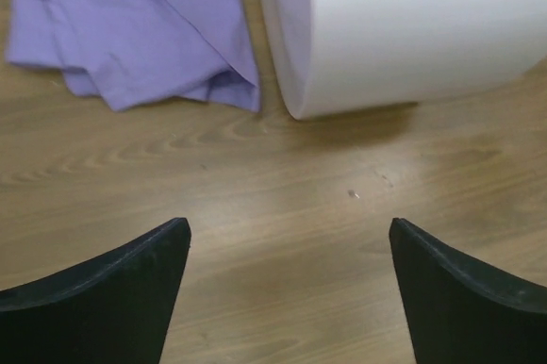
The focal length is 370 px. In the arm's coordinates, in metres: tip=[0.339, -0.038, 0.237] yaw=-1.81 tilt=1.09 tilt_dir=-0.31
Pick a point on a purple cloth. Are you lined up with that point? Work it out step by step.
Purple cloth: pixel (139, 26)
Where the gripper would land if lowered vertically: (268, 245)
Error right in the picture: about -0.127 m
Error up in the picture: about 0.199 m
Picture right, in the arm's axes = (cos(yaw), sin(yaw)) = (cos(-1.81), sin(-1.81)) = (-0.237, -0.972)
Picture up, in the arm's axes = (-sin(yaw), cos(yaw)) = (0.972, -0.237)
Move = error right * picture right + error up * picture up = -0.127 * (-0.237, -0.972) + 0.199 * (0.972, -0.237) = (0.224, 0.076) m
New position = tip + move = (0.339, -0.038) + (0.224, 0.076) = (0.563, 0.038) m
Length of the move = sqrt(0.224^2 + 0.076^2) = 0.237 m
Lined up (within 0.02 m)? 0.237 >= 0.02, so no
